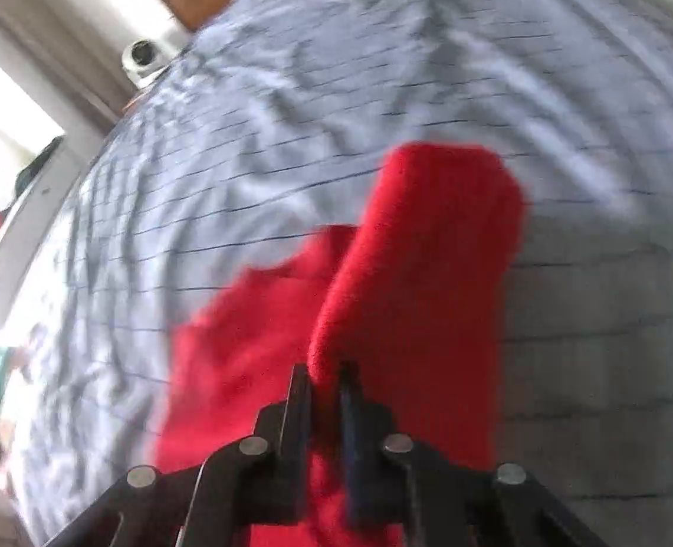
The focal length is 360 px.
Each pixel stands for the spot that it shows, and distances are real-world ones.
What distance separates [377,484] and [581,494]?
158 mm

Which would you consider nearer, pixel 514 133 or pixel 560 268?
pixel 560 268

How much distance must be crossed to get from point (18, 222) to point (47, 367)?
63.91 inches

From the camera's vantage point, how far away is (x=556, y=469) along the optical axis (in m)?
0.148

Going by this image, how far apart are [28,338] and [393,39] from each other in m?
0.846

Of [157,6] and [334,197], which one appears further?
[157,6]

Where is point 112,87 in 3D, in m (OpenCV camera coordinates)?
(-1.331, -1.134, 1.663)

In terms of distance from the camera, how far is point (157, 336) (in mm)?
336

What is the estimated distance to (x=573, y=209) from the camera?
218 millimetres

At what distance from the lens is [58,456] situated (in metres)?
0.318

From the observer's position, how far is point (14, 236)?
53.58 inches

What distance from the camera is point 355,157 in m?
0.341

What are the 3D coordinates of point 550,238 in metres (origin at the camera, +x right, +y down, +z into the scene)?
(0.147, -0.025, 0.217)

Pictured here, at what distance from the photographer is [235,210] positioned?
39.1 cm

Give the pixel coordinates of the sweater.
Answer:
(411, 288)

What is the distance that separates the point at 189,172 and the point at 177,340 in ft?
0.993

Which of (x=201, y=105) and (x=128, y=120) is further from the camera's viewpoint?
(x=128, y=120)

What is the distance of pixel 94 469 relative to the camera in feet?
0.925
